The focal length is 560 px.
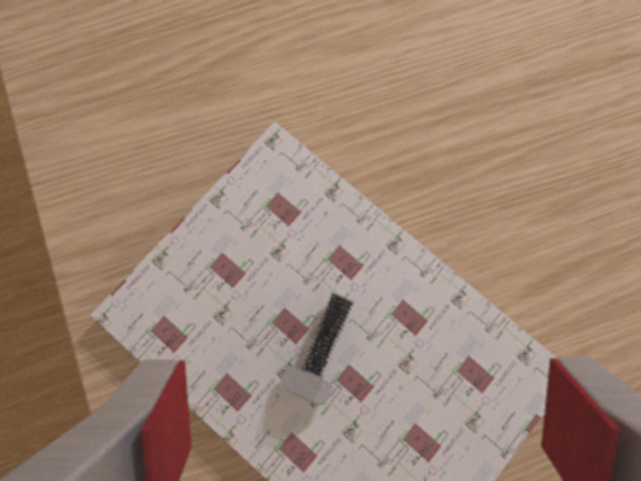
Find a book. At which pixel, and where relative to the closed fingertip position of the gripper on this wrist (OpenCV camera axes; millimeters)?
[390, 361], offset (32, 34, 205)

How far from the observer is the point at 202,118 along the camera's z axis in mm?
380

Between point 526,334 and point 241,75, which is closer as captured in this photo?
point 526,334

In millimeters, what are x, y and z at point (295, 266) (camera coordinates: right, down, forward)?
(-15, 16, 346)

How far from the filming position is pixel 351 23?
0.40m

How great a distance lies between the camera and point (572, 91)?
1.292 ft

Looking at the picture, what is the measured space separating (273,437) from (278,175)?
16.0 centimetres

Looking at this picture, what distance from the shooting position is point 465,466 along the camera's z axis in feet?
1.07

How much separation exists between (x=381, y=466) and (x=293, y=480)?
0.05 metres

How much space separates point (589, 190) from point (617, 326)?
0.09 m

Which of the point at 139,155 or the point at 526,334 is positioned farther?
the point at 139,155

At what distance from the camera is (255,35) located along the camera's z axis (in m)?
0.39

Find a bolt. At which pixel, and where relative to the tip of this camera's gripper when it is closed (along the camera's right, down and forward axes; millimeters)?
(309,376), offset (-17, 37, 178)

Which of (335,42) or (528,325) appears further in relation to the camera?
(335,42)

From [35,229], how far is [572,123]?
35.39 inches

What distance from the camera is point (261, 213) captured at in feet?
1.16

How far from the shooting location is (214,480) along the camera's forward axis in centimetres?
33.6

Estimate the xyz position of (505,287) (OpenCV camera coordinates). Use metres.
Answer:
(0.121, 0.031, 0.365)

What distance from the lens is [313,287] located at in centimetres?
34.4
